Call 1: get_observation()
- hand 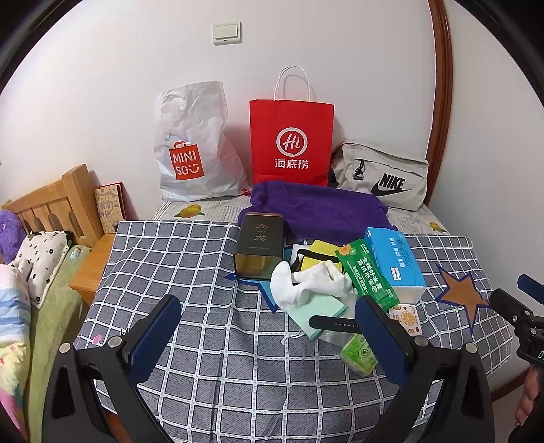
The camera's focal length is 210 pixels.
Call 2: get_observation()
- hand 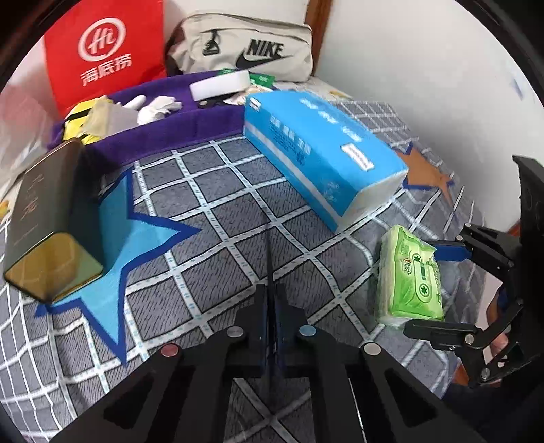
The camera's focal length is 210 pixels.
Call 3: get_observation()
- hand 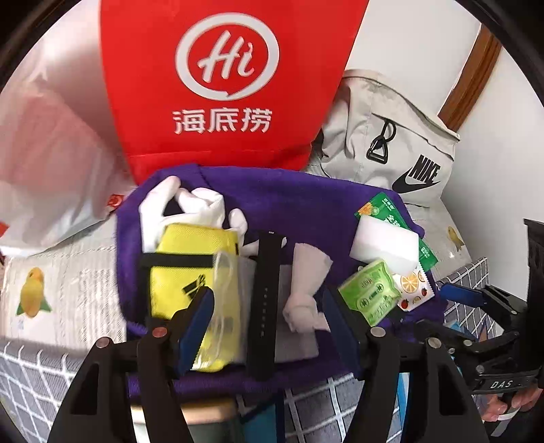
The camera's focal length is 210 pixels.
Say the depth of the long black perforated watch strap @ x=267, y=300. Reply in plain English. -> From the viewpoint of this photo, the long black perforated watch strap @ x=267, y=300 is 6 in away.
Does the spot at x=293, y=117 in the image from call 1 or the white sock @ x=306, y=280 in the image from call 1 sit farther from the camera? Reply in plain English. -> Of the spot at x=293, y=117 in the image from call 1 and the white sock @ x=306, y=280 in the image from call 1, the more remote from the camera is the spot at x=293, y=117 in the image from call 1.
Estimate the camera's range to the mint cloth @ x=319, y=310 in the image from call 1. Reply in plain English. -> The mint cloth @ x=319, y=310 in the image from call 1 sits 11 in from the camera.
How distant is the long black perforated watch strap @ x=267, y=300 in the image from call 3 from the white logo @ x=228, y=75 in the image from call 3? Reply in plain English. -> Taking depth into account, the white logo @ x=228, y=75 in the image from call 3 and the long black perforated watch strap @ x=267, y=300 in the image from call 3 are 8 in apart.
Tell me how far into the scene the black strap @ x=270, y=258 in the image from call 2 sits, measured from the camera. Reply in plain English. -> The black strap @ x=270, y=258 in the image from call 2 is at a depth of 6 in.
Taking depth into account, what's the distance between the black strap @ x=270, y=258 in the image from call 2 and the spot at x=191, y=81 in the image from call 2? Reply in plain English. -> The distance of the black strap @ x=270, y=258 in the image from call 2 from the spot at x=191, y=81 in the image from call 2 is about 14 in.
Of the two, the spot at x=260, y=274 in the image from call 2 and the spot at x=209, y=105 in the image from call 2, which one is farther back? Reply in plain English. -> As for the spot at x=260, y=274 in the image from call 2 and the spot at x=209, y=105 in the image from call 2, the farther away is the spot at x=209, y=105 in the image from call 2.
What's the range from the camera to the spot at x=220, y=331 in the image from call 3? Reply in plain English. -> The range from the camera to the spot at x=220, y=331 in the image from call 3 is 5 in.
